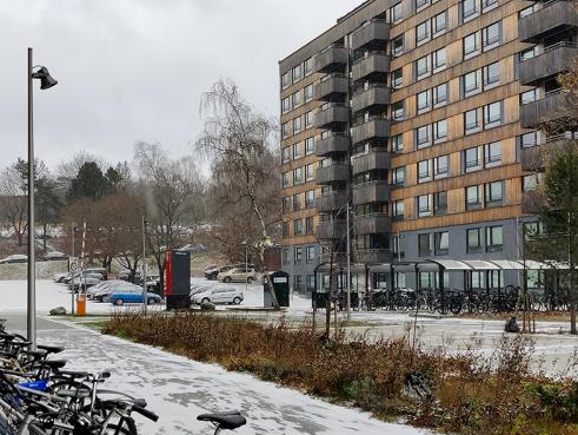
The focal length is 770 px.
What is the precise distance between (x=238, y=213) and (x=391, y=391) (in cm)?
6608

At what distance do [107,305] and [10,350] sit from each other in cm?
4363

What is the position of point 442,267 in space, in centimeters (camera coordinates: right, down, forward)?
(828, 273, 4202)

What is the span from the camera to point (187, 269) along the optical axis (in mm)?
40906

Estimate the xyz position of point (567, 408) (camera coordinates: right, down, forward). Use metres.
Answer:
(3.27, 2.25, 9.04)

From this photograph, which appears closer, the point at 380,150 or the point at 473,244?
the point at 473,244

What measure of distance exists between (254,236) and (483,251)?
2849cm

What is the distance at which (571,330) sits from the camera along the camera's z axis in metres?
25.3

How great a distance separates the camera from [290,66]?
260ft

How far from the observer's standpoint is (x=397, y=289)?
49.9m

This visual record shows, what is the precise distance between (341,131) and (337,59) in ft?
20.3

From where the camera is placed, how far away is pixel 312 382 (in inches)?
486

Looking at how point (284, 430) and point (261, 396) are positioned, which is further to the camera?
point (261, 396)

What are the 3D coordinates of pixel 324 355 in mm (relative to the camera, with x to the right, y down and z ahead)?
(655, 2582, 14236)

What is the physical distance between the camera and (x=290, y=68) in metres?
79.3

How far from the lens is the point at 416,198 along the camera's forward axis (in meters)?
58.9

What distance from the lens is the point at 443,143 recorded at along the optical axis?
56.4 meters

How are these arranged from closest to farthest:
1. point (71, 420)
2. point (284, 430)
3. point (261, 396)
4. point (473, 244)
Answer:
point (71, 420), point (284, 430), point (261, 396), point (473, 244)

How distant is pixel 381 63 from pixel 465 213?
15.9 meters

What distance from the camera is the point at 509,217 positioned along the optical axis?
162 ft

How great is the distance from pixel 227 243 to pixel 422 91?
2845 centimetres

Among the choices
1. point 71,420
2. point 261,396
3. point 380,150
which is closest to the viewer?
point 71,420

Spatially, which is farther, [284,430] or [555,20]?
[555,20]
